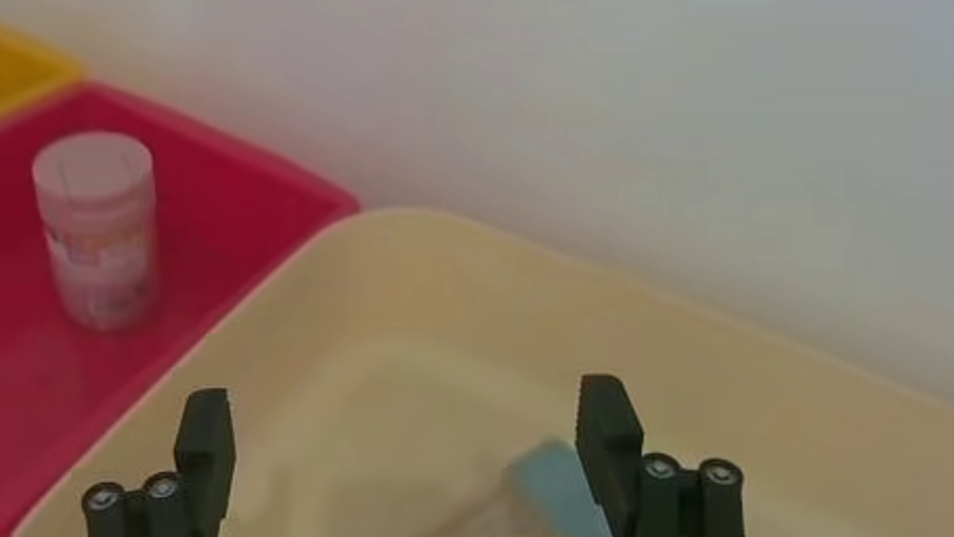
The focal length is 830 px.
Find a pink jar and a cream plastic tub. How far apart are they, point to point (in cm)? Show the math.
Pink jar: pixel (95, 175), depth ≈ 34.1 cm
Cream plastic tub: pixel (418, 347), depth ≈ 38.2 cm
Offset across the image ≈ 15.6 cm
Depth offset = 38.2 - 34.1 = 4.1 cm
Total distance = √(offset across the image² + depth offset²) = √(15.6² + 4.1²) = 16.1 cm
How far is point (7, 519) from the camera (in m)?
0.235
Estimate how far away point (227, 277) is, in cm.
40.9
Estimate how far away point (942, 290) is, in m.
0.320
